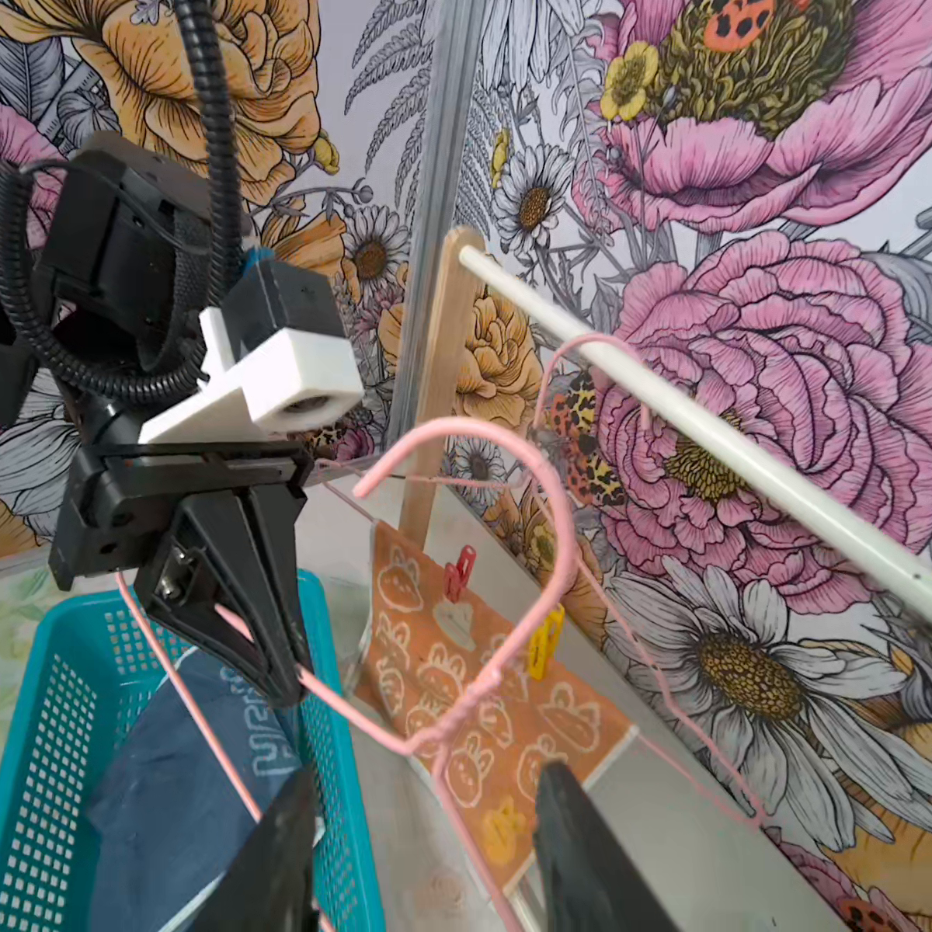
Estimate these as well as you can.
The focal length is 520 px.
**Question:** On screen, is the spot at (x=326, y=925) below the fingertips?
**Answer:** Yes.

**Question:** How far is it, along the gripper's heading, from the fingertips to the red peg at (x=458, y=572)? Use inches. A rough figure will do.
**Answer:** About 11 inches, forward only.

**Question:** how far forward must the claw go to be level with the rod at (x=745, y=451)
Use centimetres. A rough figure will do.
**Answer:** Approximately 13 centimetres.

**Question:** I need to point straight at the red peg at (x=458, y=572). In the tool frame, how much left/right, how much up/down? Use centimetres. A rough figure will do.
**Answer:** It's 2 centimetres to the right and 15 centimetres down.

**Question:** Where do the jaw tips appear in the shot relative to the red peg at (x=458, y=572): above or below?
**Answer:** In the shot, the jaw tips are below the red peg at (x=458, y=572).

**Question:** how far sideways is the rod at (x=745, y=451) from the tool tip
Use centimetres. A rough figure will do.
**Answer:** Something like 13 centimetres to the right.

